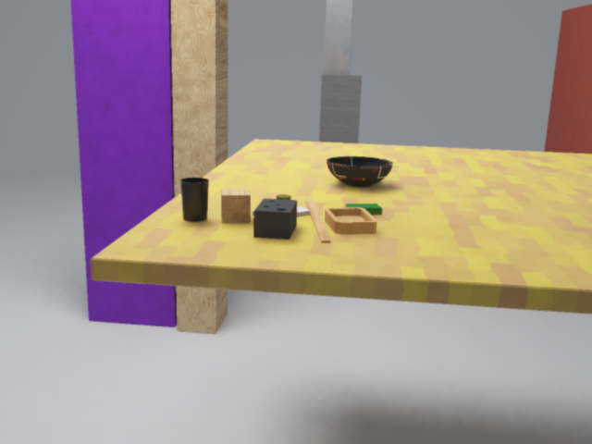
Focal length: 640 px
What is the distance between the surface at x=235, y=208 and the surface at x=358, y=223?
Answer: 19cm.
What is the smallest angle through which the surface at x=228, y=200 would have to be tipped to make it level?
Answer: 87°.
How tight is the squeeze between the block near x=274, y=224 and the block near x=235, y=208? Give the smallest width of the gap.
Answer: 2cm.
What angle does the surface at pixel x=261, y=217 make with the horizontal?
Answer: 90°.
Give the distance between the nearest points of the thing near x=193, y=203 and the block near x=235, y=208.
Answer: 2cm.
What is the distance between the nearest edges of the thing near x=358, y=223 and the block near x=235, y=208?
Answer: 12cm.
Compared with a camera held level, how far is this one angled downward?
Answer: 15°.
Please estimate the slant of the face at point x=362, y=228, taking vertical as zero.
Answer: 0°.
